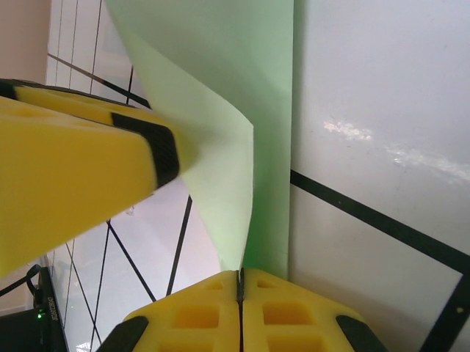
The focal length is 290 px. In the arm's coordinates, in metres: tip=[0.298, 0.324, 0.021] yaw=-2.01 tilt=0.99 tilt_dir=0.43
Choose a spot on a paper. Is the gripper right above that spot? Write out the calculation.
Paper: pixel (200, 53)
Going straight down, the gripper lands at: (262, 280)
Offset right in the image ≈ -0.011 m
Offset up in the image ≈ 0.082 m
Image right, in the arm's axes = (cos(yaw), sin(yaw)) = (cos(-2.01), sin(-2.01)) = (-0.425, -0.905)
Image up, in the arm's axes = (-sin(yaw), cos(yaw)) = (0.905, -0.425)
Move = offset right × image right + offset up × image up = -0.011 × (-0.425, -0.905) + 0.082 × (0.905, -0.425) = (0.079, -0.025) m
New position = tip + move = (0.298, 0.324) + (0.079, -0.025) = (0.377, 0.299) m
Distance to move = √(0.079² + (-0.025)²) = 0.083 m
Lined up (within 0.02 m)? 0.083 ≥ 0.02, so no
